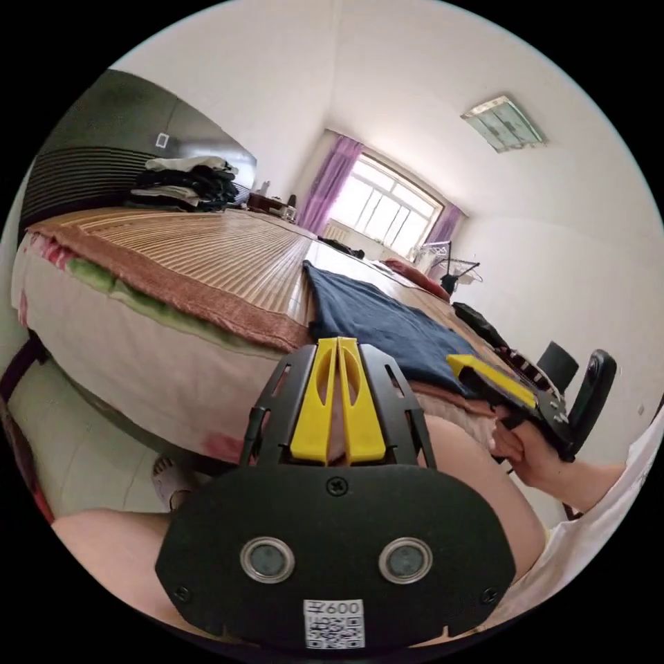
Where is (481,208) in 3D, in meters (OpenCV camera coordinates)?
(3.535, -3.103, 3.299)

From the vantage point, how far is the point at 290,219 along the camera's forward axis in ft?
8.830

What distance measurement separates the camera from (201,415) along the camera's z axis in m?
0.213

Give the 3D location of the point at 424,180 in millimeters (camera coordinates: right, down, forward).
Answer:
(2271, -3966, 3687)

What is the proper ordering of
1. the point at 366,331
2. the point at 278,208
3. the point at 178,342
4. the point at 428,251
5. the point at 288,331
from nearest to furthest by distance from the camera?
the point at 178,342 < the point at 288,331 < the point at 366,331 < the point at 278,208 < the point at 428,251

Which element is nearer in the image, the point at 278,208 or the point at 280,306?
the point at 280,306

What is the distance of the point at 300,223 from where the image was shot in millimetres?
4058

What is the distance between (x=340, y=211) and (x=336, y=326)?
4.947m

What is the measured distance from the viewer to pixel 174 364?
0.197 m

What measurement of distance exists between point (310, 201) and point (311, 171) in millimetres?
792

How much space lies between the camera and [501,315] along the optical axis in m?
2.785

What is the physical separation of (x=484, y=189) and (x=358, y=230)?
3.144 meters

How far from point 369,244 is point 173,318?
5.117 meters

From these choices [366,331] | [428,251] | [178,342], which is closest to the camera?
[178,342]

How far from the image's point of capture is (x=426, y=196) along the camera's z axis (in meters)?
4.051

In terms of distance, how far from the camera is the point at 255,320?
0.273m

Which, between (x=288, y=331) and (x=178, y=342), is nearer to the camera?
(x=178, y=342)

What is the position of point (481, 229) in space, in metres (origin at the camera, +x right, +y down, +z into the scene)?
(3.565, -2.609, 3.534)

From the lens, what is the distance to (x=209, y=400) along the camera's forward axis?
211mm

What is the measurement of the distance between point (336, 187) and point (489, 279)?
3.893m

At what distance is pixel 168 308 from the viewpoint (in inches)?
8.27

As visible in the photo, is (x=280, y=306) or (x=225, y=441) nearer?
(x=225, y=441)

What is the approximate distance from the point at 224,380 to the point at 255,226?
108.5 centimetres
